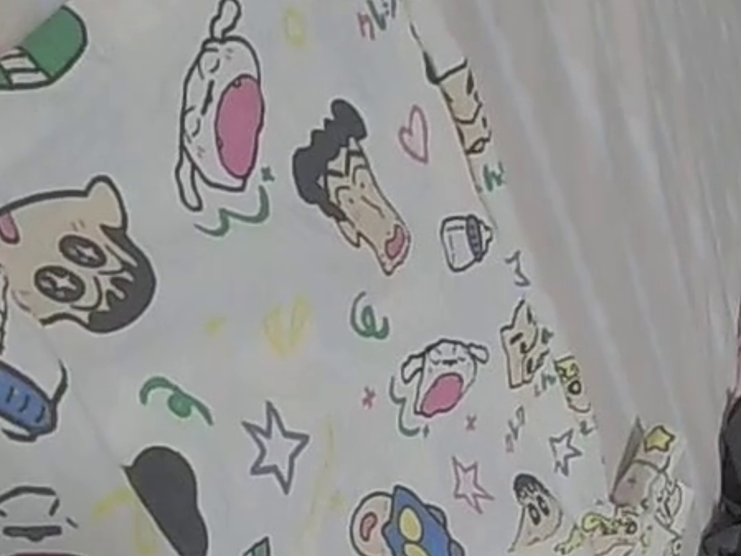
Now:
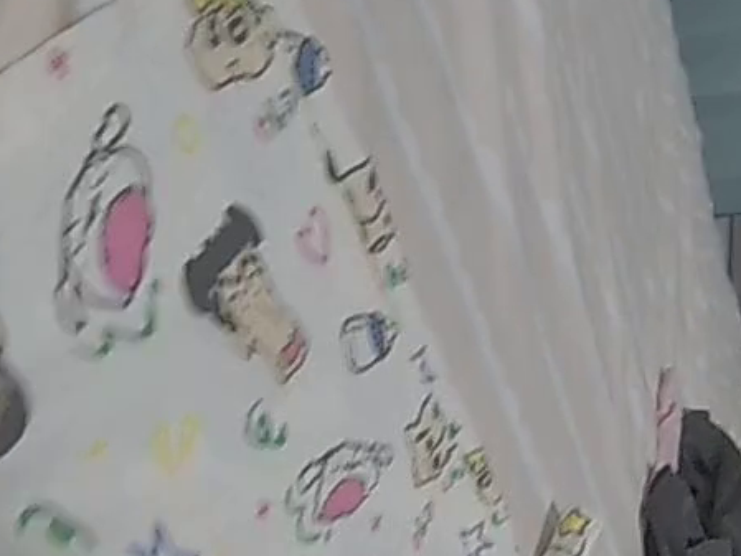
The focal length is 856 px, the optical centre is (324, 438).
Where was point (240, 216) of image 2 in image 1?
[345, 110]
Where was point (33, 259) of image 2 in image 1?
[154, 139]
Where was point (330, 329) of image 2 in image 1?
[430, 226]
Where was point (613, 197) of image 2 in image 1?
[696, 118]
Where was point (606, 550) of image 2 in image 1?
[687, 470]
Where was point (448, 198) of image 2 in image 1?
[538, 107]
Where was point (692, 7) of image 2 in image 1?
out of view
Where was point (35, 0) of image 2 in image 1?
out of view
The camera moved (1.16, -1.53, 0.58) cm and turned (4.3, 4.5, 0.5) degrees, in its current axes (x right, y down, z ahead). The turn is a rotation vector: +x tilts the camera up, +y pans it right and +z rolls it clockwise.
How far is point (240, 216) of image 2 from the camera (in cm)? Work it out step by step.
Same point in image 1: (345, 110)
Lens distortion: too large to triangulate
Depth ~ 27.4 cm
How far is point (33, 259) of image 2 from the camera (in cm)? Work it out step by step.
Same point in image 1: (154, 139)
Lens distortion: too large to triangulate
Depth ~ 20.3 cm
